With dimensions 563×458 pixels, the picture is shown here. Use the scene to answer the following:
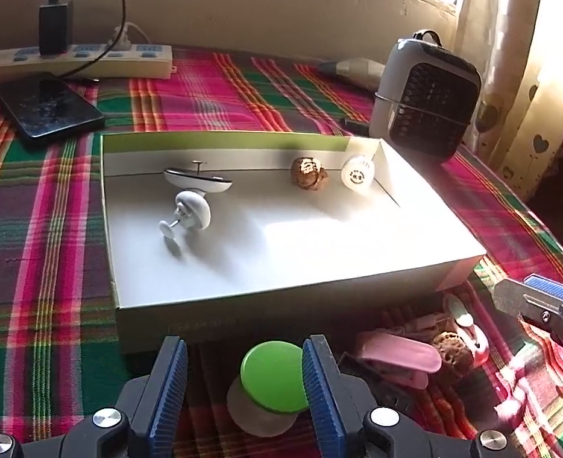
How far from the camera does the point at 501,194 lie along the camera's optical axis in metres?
0.44

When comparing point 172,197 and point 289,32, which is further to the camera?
point 289,32

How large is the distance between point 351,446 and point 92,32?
0.61m

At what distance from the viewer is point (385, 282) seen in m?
0.20

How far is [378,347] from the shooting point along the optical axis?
173mm

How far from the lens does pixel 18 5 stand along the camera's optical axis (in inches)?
14.81

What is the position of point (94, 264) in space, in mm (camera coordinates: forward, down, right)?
(187, 19, -103)

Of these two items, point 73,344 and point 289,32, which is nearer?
point 73,344

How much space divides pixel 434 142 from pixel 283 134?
0.666 feet

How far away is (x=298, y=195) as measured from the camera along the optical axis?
28.5 cm

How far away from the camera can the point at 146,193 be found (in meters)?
0.24

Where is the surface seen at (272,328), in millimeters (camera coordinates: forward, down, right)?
(182, 50, -4)

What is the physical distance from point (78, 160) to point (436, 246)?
28.6 cm

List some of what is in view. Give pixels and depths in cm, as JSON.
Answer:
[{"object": "walnut", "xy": [309, 172], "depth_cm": 27.6}, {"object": "white round cap", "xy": [359, 172], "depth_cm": 30.3}, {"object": "phone", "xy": [49, 113], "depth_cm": 27.8}, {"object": "green-lidded jar", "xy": [275, 379], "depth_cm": 13.6}, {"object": "white knob", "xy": [190, 211], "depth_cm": 21.2}, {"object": "power strip", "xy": [76, 62], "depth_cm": 35.6}]

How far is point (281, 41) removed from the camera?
592mm

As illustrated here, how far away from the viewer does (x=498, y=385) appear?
0.654 ft

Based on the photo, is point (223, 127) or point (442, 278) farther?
point (223, 127)

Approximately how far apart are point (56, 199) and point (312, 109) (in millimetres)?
325
